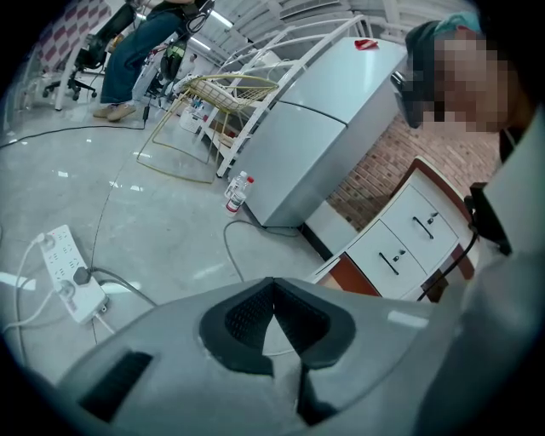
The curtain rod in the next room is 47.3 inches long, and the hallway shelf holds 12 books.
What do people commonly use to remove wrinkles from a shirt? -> A clothes iron.
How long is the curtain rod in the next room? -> The curtain rod is 47.3 inches long.
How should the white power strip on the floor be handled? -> Keep it dry and don't yank its cords.
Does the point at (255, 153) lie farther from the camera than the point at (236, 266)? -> yes
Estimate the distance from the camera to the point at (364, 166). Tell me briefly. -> 0.880 m, roughly.
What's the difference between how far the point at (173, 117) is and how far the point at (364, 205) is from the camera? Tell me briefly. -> 0.532 m farther.
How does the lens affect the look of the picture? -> It is a wide fisheye view, with curved distortion and dark corners.
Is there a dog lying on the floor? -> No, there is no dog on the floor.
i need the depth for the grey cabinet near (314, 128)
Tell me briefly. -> Maybe 0.519 m.
